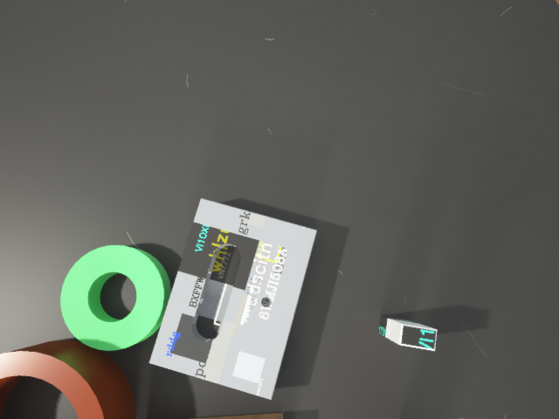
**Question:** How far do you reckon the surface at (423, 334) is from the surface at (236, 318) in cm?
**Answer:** 11.0

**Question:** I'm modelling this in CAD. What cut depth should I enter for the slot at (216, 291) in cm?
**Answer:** 1.3

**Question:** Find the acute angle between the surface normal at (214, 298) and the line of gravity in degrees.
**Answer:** 0

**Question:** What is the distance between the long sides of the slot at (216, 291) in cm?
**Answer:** 1.8

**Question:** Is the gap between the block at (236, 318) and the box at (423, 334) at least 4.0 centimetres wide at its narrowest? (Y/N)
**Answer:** Y

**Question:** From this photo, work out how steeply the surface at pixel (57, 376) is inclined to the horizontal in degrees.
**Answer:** 0

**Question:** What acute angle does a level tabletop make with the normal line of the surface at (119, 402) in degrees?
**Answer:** 0

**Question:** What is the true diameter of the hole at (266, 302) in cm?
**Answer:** 0.6

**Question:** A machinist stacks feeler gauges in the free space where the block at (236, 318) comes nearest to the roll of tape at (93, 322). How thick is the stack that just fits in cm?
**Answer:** 0.5

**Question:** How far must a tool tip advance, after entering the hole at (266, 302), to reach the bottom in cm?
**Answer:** 0.5

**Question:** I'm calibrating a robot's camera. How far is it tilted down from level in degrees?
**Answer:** 81

